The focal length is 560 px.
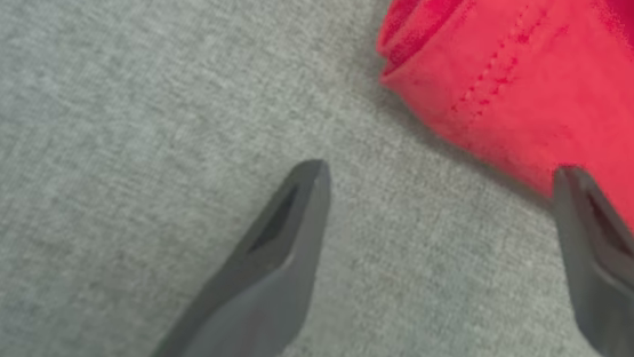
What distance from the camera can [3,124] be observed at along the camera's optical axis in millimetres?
102

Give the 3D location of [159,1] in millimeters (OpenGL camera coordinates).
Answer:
(-28, 33, -107)

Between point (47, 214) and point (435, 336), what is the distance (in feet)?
0.246

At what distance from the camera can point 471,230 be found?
0.382 ft

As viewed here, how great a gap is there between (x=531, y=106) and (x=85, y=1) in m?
0.086

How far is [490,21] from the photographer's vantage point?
0.344ft

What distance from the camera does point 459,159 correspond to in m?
0.117

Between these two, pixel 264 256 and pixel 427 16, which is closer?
pixel 264 256

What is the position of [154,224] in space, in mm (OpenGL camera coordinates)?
(-28, -8, -106)

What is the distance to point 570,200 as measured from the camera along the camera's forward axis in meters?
0.088

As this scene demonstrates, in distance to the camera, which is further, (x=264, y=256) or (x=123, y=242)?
(x=123, y=242)

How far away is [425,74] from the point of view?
4.14 inches

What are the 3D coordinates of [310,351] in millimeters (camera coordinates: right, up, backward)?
(-1, -33, -110)

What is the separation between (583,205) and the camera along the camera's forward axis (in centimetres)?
8.6

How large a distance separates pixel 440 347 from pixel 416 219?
0.089 feet

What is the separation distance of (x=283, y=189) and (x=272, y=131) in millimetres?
17

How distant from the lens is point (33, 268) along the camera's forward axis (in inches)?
4.04

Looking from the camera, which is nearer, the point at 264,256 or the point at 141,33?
the point at 264,256

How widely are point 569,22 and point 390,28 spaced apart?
39 mm

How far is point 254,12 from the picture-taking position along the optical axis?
0.111 m

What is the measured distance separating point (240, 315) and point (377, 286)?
4.3 cm
